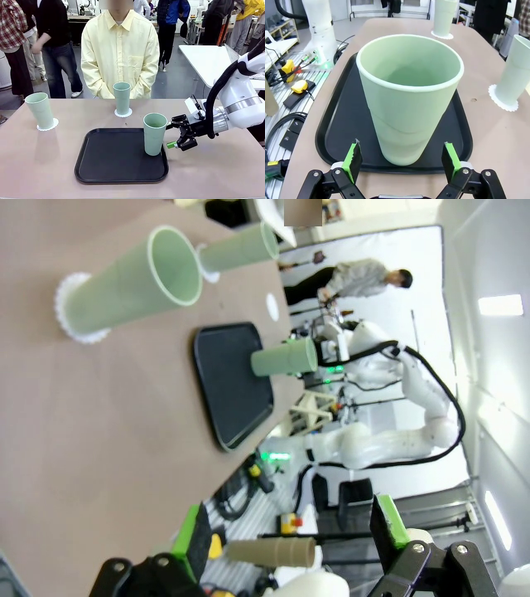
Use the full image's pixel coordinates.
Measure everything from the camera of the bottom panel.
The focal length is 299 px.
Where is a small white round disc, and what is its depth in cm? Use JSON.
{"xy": [271, 304], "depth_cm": 102.3}
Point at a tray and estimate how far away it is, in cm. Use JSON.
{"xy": [232, 381], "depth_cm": 69.7}
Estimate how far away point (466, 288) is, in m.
2.923
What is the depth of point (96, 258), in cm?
33.6
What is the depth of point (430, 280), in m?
2.736
